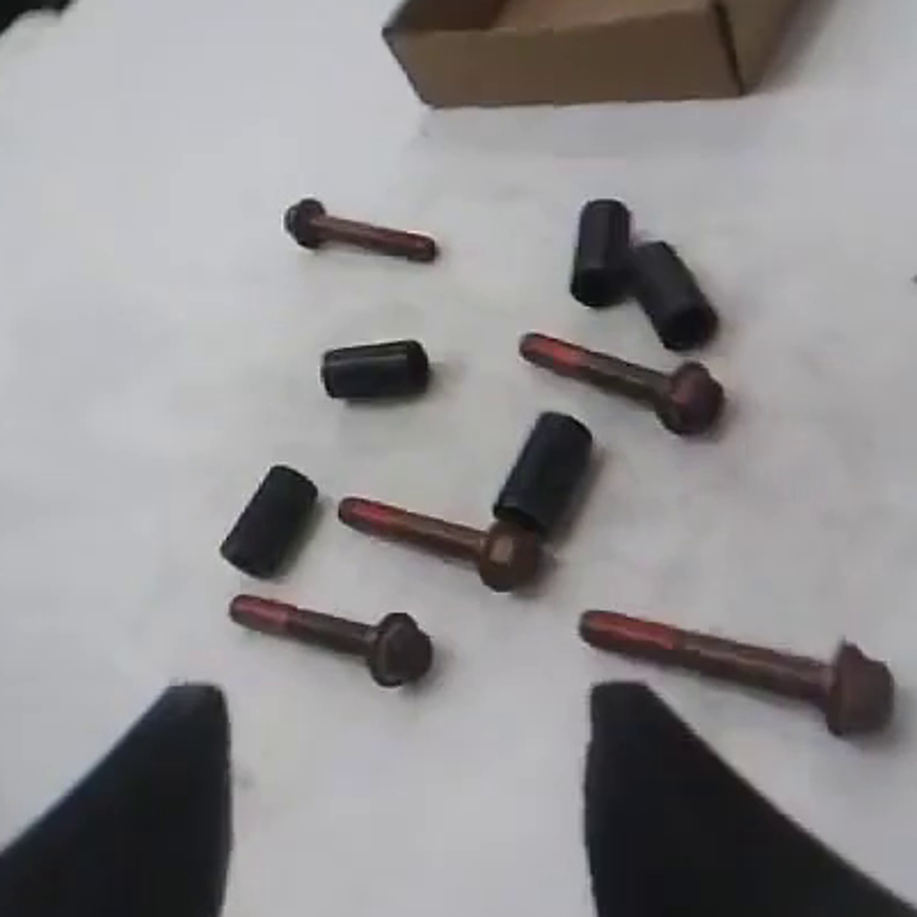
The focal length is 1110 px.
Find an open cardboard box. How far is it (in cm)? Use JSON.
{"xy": [602, 24], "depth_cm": 39.9}
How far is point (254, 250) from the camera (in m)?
0.477
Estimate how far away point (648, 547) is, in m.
0.298
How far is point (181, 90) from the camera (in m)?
0.613
